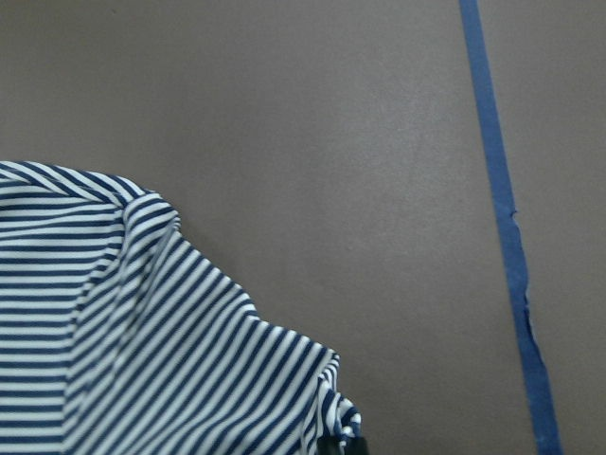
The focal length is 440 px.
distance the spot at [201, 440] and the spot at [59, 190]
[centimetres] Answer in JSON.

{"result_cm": 14.5}

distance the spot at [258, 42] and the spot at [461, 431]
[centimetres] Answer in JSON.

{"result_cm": 22.9}

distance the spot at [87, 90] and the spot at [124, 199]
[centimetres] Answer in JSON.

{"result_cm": 8.5}

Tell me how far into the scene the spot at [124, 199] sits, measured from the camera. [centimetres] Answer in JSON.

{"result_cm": 22.2}

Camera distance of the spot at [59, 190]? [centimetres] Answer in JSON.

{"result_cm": 22.7}

